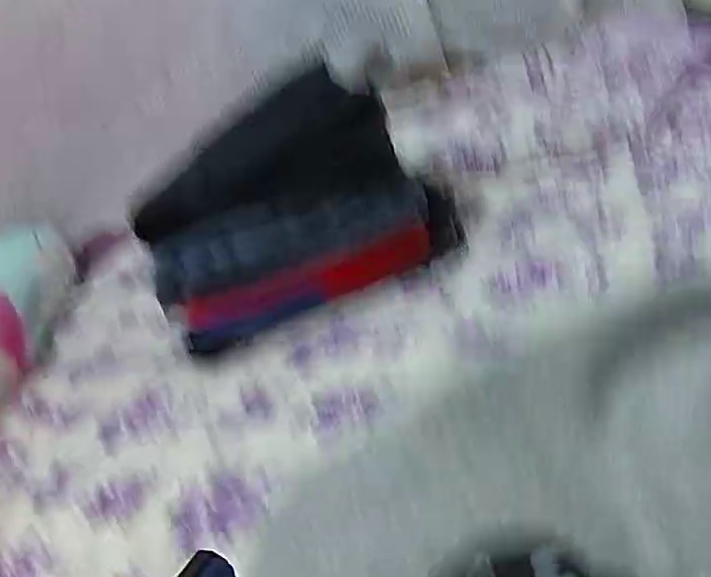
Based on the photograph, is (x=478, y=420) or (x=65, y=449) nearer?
(x=478, y=420)

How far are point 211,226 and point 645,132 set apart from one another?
533mm

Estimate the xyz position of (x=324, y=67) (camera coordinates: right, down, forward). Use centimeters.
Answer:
(-3.5, -20.3, 53.8)

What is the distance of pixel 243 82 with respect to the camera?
79.6 cm

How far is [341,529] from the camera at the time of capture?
0.514ft

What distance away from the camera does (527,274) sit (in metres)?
0.46

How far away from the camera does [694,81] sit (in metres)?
0.72

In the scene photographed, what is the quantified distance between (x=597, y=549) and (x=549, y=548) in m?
0.01

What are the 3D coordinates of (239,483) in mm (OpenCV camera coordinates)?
(-68, 106, 326)

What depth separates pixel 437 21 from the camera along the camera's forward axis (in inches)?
31.54

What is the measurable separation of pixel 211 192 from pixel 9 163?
493 mm

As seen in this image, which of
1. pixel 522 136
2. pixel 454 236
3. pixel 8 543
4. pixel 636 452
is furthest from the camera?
pixel 522 136

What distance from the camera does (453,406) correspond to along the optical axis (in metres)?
0.17

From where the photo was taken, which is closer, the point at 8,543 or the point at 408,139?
the point at 8,543

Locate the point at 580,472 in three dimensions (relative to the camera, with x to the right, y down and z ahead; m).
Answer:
(0.056, 0.046, 0.142)

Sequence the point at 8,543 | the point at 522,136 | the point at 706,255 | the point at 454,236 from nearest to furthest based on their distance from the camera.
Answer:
1. the point at 8,543
2. the point at 706,255
3. the point at 454,236
4. the point at 522,136

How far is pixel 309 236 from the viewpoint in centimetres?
49.5

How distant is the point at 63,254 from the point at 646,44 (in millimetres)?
863

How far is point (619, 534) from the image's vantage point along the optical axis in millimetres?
127

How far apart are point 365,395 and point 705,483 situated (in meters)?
0.25

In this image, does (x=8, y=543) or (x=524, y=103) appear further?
(x=524, y=103)

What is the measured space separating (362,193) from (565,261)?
173 millimetres

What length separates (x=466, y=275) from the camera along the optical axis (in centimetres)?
49.1
